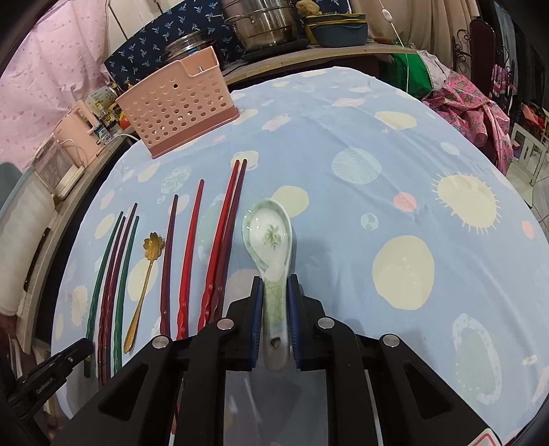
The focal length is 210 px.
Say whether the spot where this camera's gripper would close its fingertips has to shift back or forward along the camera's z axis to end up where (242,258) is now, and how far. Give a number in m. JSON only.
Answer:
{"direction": "forward", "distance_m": 0.024}

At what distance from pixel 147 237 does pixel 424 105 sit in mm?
420

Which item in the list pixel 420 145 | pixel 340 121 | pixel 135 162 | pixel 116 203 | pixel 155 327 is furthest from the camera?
pixel 135 162

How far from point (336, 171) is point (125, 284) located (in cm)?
23.5

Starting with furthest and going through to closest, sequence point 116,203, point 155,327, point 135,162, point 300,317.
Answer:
point 135,162 > point 116,203 > point 155,327 > point 300,317

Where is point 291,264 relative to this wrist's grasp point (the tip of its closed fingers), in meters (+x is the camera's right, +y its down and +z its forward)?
(0.009, -0.014, 0.011)

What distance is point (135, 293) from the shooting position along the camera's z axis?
16.5 centimetres

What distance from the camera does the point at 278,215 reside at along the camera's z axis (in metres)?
0.151

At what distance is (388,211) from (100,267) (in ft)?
1.066

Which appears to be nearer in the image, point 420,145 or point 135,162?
point 420,145

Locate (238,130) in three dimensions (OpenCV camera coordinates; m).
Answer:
(-0.054, -0.146, 0.283)

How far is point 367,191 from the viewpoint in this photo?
15.5 cm

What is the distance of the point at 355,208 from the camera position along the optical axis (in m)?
0.150

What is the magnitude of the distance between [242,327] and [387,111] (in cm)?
28.9

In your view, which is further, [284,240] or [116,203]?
[116,203]

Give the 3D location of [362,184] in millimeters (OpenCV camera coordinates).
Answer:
(70, -38, 161)

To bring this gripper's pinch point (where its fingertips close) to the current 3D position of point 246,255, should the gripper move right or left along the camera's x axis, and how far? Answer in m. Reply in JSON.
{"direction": "left", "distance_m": 0.023}

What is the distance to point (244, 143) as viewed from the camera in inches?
9.88

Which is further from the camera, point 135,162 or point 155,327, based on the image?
point 135,162

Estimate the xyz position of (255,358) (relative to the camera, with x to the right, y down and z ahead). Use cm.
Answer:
(-0.7, 4.4, 6.4)

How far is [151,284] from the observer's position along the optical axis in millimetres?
166

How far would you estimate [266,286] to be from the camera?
0.119 m

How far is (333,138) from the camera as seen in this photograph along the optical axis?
205 millimetres

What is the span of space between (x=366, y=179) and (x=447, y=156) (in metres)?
0.102

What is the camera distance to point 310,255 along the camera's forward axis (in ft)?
0.458

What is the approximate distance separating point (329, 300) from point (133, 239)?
225 mm

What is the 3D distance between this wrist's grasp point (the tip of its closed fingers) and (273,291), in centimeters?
1.3
